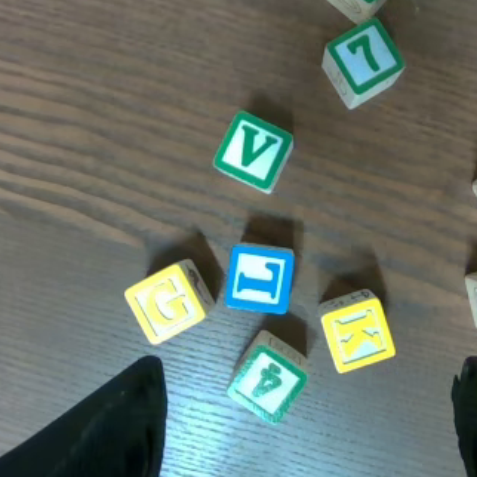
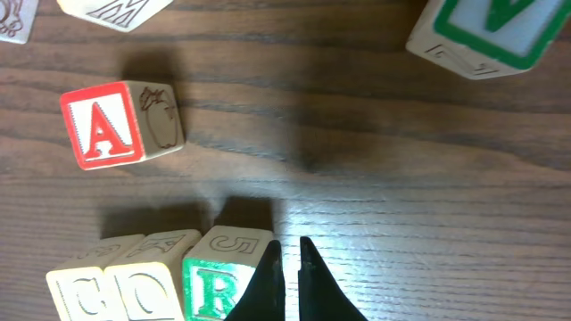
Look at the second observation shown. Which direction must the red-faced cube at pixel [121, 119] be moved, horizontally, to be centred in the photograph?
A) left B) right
B
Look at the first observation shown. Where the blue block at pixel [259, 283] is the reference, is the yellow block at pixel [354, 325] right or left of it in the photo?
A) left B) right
B
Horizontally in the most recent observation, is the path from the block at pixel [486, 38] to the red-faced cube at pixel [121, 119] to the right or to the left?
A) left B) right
A
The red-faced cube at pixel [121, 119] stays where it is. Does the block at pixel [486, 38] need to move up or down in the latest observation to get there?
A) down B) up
A
